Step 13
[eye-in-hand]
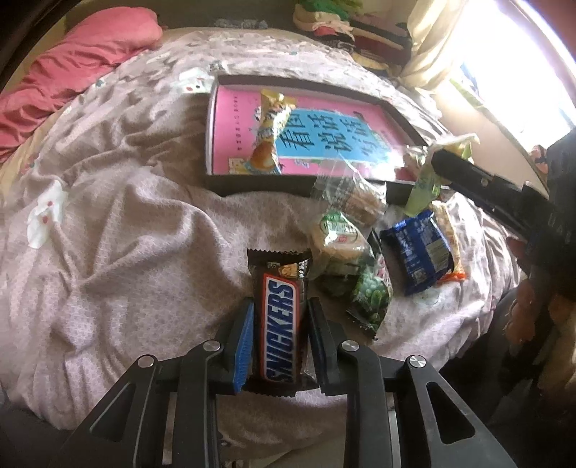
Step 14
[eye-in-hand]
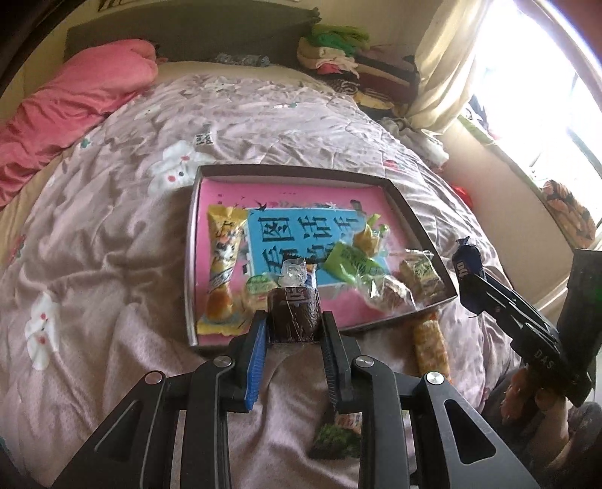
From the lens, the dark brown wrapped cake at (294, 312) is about 11.3cm away.
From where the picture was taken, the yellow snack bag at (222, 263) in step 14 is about 18.7cm away.
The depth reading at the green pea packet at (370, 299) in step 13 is 13.4cm.
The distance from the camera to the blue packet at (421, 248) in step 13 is 17.6cm.
